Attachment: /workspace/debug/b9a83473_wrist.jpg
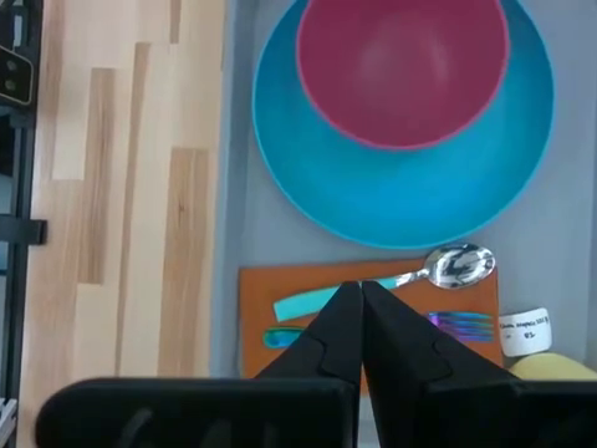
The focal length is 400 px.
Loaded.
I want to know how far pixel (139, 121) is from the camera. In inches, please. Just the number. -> 15.7
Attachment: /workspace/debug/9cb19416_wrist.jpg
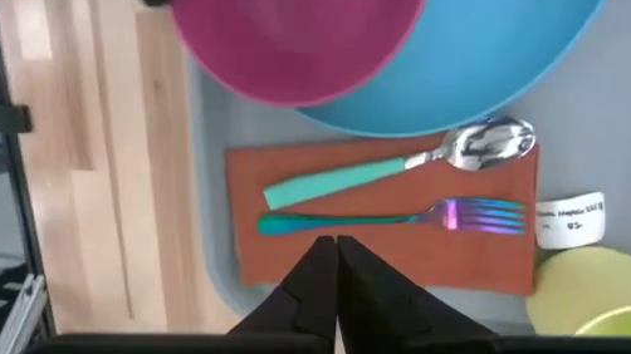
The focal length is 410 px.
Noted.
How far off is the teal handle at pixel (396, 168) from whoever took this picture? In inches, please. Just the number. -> 12.1
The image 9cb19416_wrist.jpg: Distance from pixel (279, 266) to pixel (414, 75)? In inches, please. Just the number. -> 7.4
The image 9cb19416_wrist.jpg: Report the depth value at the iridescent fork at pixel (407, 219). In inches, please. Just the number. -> 12.5
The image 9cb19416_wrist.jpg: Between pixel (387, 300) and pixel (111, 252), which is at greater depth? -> pixel (111, 252)
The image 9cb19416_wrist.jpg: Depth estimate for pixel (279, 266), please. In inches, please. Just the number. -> 13.8
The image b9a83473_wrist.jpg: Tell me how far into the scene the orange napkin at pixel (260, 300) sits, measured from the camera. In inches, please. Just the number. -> 14.7
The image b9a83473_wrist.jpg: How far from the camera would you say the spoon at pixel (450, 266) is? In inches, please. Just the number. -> 13.5
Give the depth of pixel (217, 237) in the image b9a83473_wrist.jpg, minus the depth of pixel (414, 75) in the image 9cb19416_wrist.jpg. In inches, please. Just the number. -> 2.9
